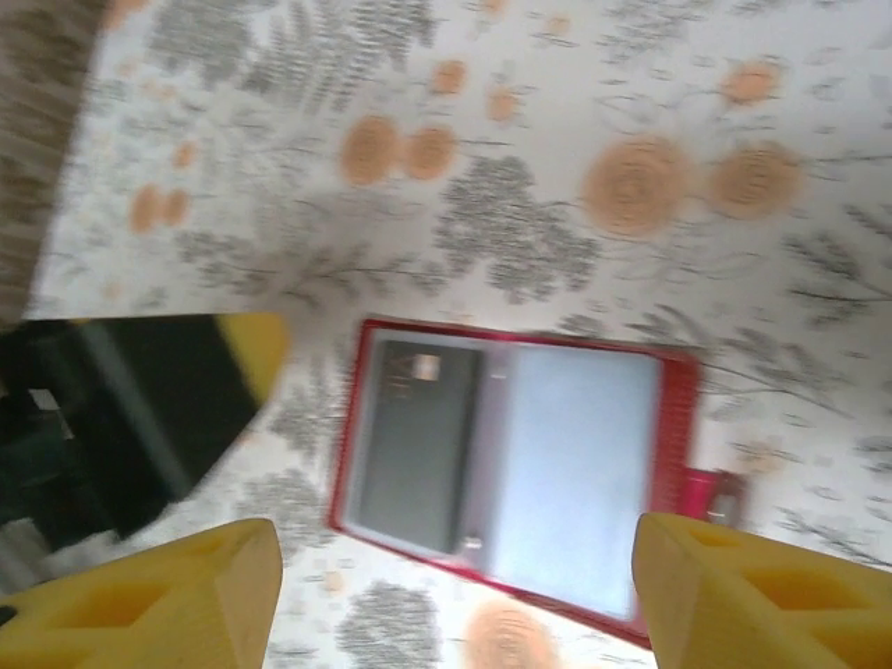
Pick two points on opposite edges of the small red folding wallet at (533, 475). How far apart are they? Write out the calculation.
Actual size ≈ 17.8 cm
Edge pixels: (341, 442), (738, 511)
Size in the image = √((738 - 341)² + (511 - 442)²) = 403 px
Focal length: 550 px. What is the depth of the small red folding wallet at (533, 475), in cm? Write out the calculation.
Distance = focal length × actual size / size in the image = 550 × 17.8 / 403 = 24.3 cm
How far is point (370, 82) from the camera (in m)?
0.302
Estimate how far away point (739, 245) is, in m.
0.194
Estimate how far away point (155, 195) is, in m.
0.400
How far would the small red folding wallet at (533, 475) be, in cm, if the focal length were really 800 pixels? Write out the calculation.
Distance = focal length × actual size / size in the image = 800 × 17.8 / 403 = 35.3 cm
